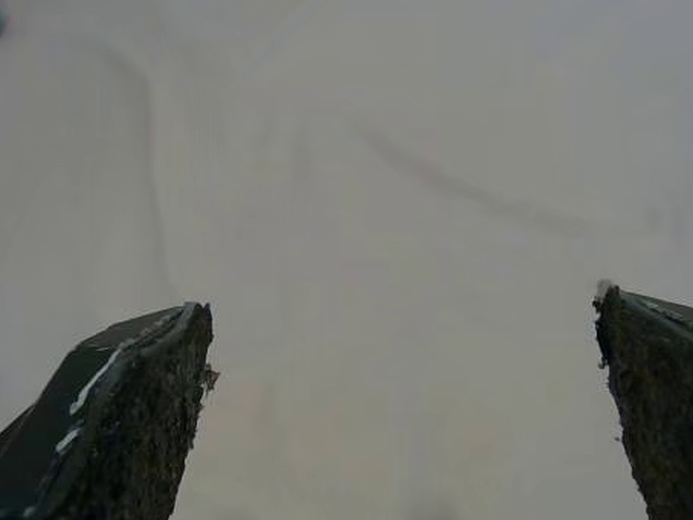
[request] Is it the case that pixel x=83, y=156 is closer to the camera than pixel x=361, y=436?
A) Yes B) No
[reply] B) No
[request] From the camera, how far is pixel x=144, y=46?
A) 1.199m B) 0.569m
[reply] B) 0.569m
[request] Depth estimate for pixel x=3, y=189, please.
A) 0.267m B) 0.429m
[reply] B) 0.429m
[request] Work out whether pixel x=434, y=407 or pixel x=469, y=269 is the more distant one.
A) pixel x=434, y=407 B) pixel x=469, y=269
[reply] B) pixel x=469, y=269
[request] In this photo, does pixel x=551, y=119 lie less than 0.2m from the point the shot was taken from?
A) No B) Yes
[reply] A) No
